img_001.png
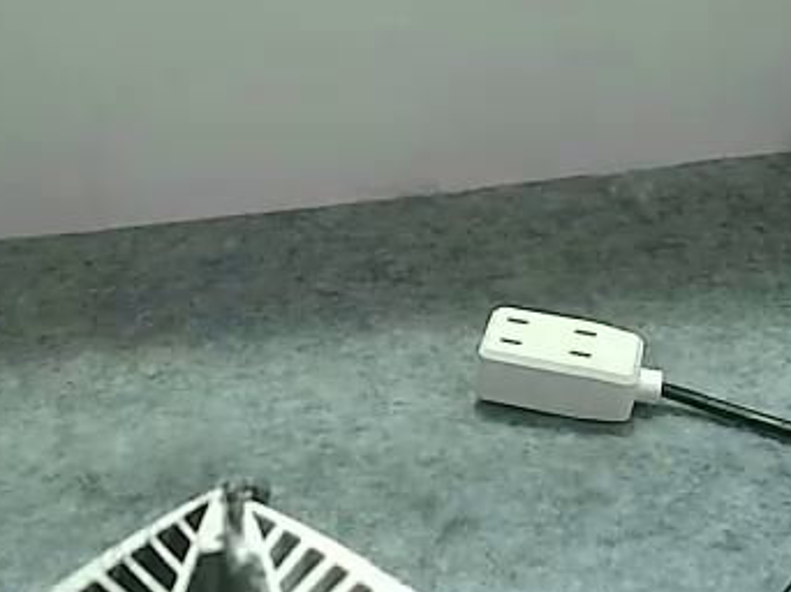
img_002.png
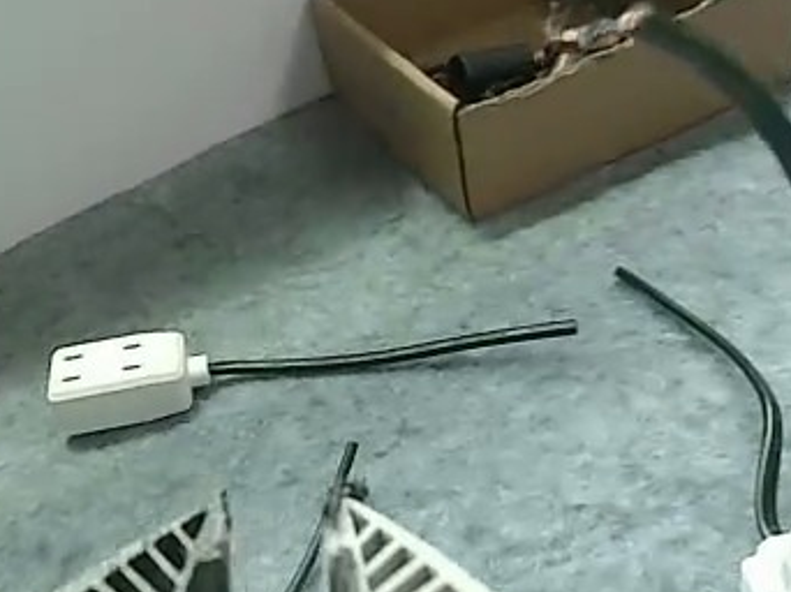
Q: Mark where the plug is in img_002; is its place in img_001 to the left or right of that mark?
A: right
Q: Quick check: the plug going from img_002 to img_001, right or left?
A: right
